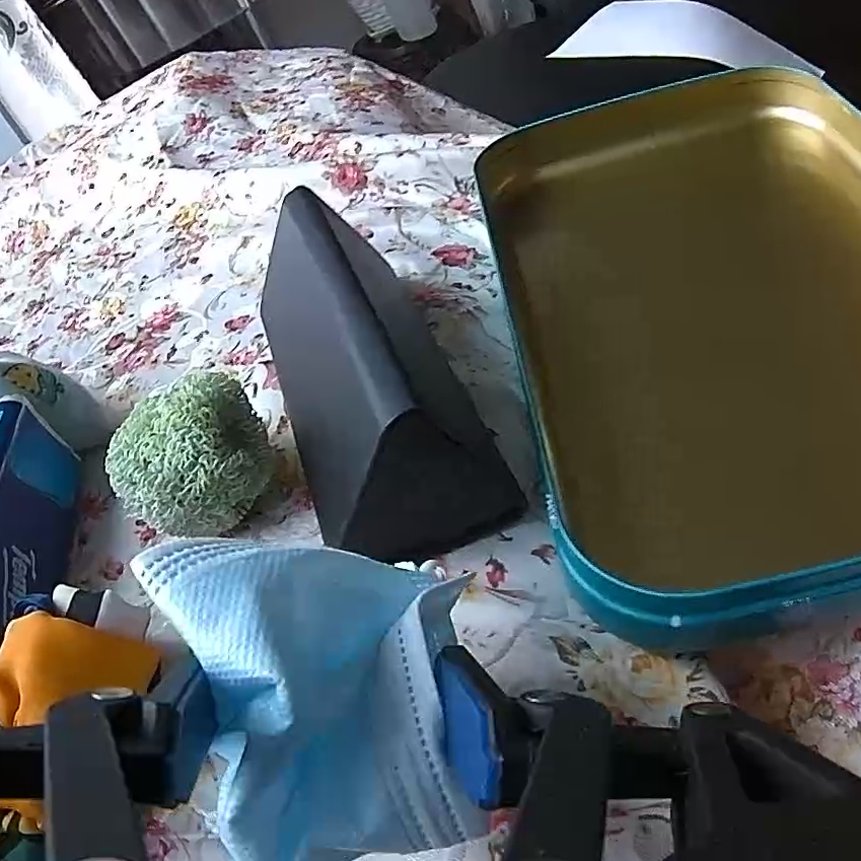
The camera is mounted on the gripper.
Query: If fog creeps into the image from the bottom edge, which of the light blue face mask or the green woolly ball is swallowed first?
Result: The light blue face mask.
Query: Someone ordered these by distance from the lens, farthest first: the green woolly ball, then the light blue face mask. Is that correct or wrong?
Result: Correct.
